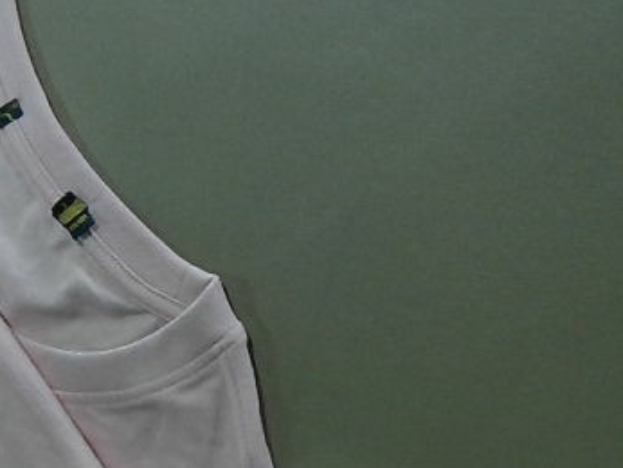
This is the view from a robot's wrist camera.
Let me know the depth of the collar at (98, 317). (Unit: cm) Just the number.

31.9

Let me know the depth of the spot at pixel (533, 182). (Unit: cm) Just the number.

27.2

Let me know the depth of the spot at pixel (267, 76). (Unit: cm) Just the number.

30.0

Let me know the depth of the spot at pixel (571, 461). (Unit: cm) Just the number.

26.7

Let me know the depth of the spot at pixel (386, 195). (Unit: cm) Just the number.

28.7

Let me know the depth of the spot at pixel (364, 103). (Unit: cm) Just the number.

29.0

